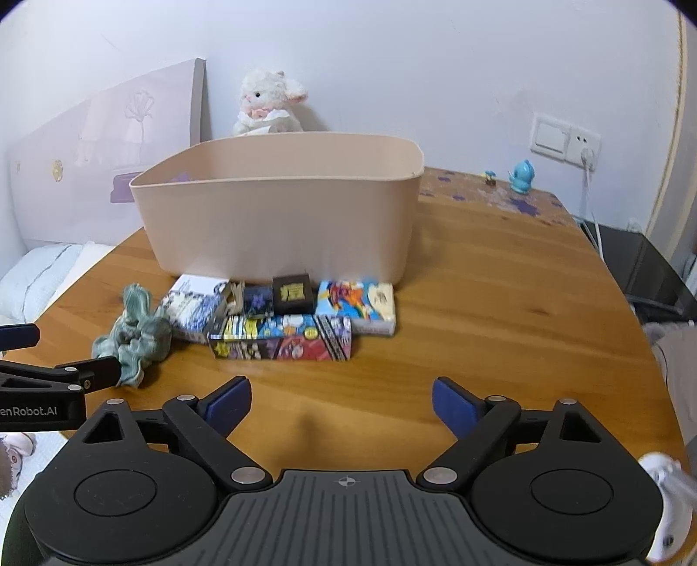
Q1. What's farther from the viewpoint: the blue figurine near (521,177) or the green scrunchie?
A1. The blue figurine.

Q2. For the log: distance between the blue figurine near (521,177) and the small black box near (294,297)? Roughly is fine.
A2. 55 centimetres.

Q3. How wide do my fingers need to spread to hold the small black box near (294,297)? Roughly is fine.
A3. 3 centimetres.

